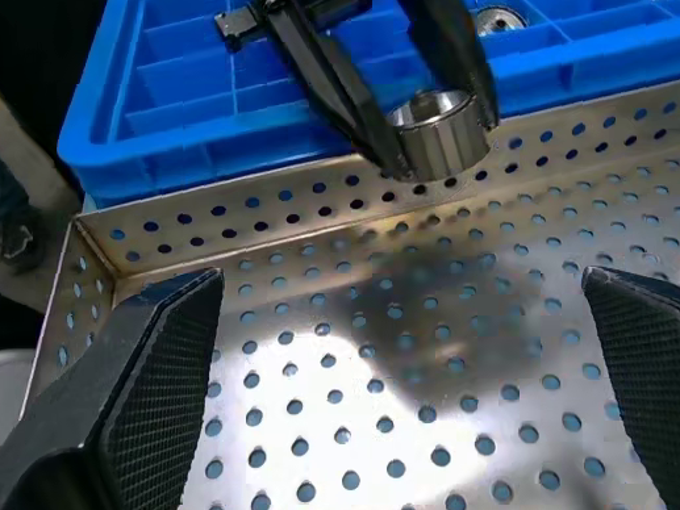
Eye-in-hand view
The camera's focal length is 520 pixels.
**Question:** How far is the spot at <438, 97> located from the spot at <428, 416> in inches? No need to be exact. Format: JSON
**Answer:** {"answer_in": 4}

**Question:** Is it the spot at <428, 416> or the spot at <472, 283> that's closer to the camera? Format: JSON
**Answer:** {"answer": "spot at <428, 416>"}

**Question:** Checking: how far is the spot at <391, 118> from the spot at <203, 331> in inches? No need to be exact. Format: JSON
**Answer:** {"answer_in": 5}

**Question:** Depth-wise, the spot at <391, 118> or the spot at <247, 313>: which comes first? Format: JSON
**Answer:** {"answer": "spot at <391, 118>"}

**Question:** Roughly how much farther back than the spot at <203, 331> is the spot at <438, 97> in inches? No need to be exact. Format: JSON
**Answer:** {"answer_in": 3}

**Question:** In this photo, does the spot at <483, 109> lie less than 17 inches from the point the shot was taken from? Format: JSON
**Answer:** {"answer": true}

